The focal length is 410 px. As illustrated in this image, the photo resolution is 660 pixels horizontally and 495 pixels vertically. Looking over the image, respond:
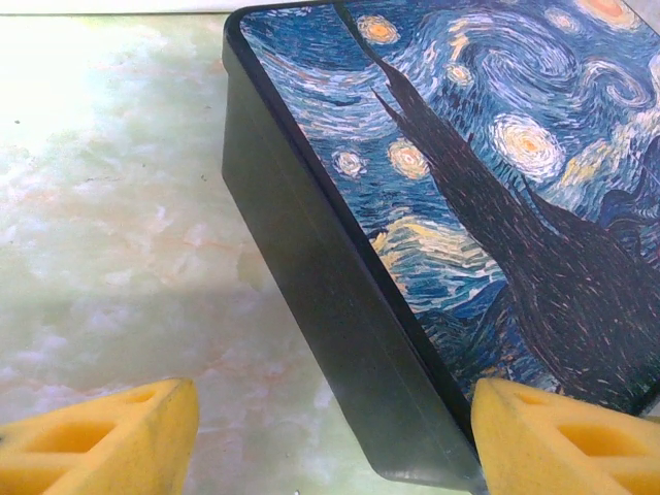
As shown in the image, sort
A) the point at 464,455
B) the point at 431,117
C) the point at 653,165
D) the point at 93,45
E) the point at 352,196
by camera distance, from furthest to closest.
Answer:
the point at 93,45, the point at 653,165, the point at 431,117, the point at 352,196, the point at 464,455

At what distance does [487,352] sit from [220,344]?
0.111 meters

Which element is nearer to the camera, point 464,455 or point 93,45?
point 464,455

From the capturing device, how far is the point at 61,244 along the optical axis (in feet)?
0.569

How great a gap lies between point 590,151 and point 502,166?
48mm

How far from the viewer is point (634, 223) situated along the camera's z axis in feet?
0.492

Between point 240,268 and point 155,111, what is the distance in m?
0.101

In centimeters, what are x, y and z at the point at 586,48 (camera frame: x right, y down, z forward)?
(12.6, -9.7, 19.7)

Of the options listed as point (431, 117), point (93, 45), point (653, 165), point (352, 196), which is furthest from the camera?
point (93, 45)

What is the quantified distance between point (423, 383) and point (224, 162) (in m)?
0.143

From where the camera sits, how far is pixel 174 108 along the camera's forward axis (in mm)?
221

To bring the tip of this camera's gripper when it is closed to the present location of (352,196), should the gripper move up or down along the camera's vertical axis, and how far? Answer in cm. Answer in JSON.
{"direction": "up", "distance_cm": 4.5}

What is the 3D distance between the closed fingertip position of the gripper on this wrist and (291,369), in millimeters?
87

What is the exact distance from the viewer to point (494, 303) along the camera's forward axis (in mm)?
117

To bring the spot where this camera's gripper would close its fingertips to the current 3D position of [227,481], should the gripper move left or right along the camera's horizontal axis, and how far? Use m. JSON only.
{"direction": "left", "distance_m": 0.040}

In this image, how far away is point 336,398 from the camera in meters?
0.176

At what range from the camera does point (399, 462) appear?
0.466 ft

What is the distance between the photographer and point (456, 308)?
0.112m

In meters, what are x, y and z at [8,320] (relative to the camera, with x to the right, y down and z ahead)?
(-0.125, 0.028, 0.156)

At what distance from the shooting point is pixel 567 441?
6.3 cm

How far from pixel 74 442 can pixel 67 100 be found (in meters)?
0.194

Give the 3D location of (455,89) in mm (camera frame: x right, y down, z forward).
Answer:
(48, -61, 156)

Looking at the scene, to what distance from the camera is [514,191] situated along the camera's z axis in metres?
0.140

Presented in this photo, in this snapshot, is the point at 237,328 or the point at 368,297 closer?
the point at 368,297

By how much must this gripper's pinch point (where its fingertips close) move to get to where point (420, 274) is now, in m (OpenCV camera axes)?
(0.024, -0.022, 0.019)

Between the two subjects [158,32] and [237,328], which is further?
[158,32]

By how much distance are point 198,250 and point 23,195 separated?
80 mm
